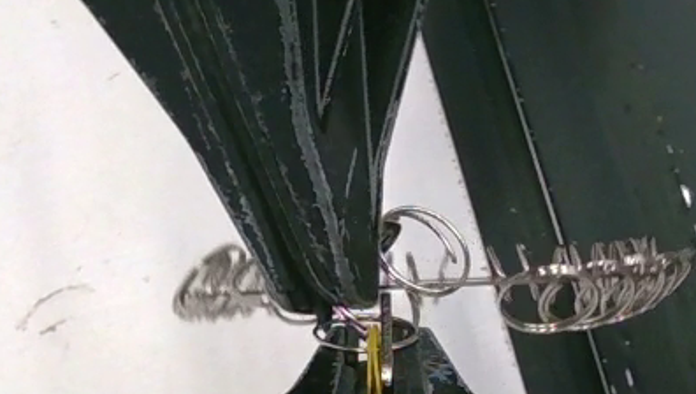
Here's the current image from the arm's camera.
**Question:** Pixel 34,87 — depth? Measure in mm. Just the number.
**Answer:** 444

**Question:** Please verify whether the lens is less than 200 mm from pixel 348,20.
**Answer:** yes

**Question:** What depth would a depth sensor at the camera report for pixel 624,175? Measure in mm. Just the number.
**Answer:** 365

